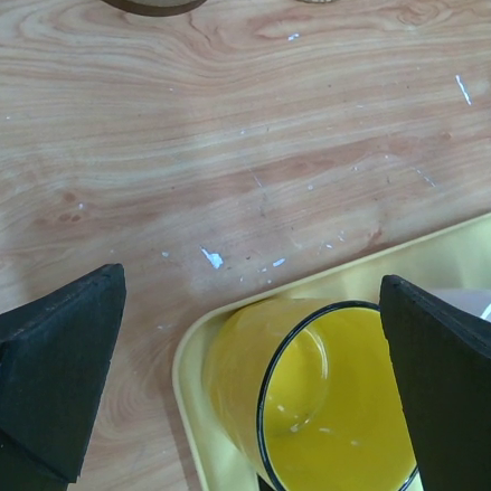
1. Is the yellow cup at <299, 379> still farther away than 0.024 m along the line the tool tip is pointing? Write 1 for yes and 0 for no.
0
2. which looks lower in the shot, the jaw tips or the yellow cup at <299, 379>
the yellow cup at <299, 379>
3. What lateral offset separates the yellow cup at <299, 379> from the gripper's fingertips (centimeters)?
right by 2.7 cm
